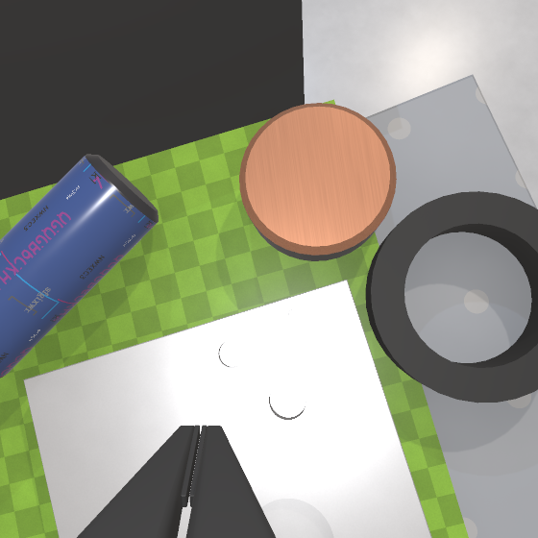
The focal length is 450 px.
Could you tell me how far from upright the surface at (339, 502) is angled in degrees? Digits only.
90
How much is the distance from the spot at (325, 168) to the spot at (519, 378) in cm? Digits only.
14.7
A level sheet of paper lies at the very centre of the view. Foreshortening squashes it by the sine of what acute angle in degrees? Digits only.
82
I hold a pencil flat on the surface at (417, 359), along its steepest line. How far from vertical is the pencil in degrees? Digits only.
90
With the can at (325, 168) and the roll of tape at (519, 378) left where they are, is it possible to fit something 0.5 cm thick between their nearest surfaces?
Yes
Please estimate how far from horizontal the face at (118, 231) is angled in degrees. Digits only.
58
